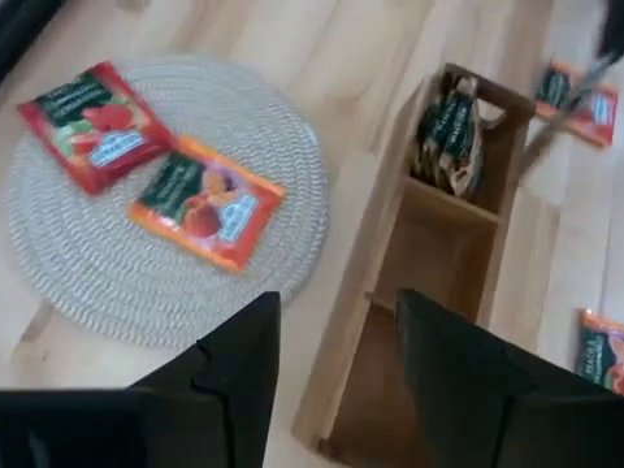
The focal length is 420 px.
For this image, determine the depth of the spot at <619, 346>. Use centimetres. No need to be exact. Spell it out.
thirty-one centimetres
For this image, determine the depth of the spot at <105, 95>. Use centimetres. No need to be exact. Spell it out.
twenty-seven centimetres
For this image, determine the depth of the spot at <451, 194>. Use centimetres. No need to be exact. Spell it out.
twenty-six centimetres
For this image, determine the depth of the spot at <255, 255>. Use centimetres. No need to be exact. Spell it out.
twenty-six centimetres
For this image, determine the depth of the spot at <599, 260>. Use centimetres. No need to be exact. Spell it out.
thirty-three centimetres
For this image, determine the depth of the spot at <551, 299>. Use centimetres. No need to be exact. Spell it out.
thirty-one centimetres
